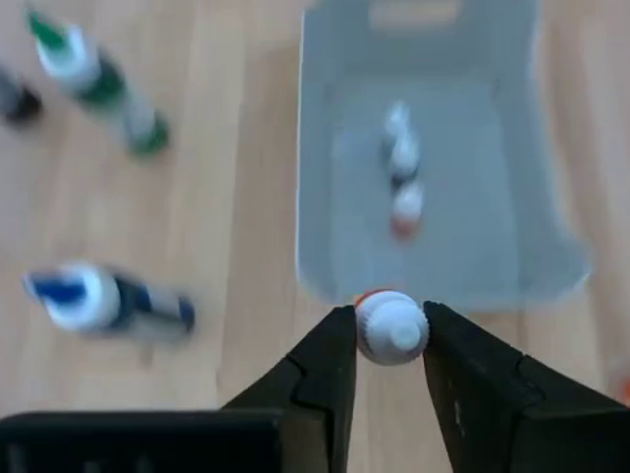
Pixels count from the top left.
| the spot at (616, 191) camera depth | 0.269 m. |
| the spot at (381, 59)/the spot at (311, 289) farther from lens | The spot at (381, 59). |
| nearest pick (the spot at (439, 137), the spot at (63, 44)) | The spot at (63, 44). |
| the spot at (365, 266) z-depth | 0.278 m. |
| the spot at (374, 151) distance from lens | 0.303 m. |
| distance between the spot at (439, 137) and the spot at (374, 151) | 0.047 m. |
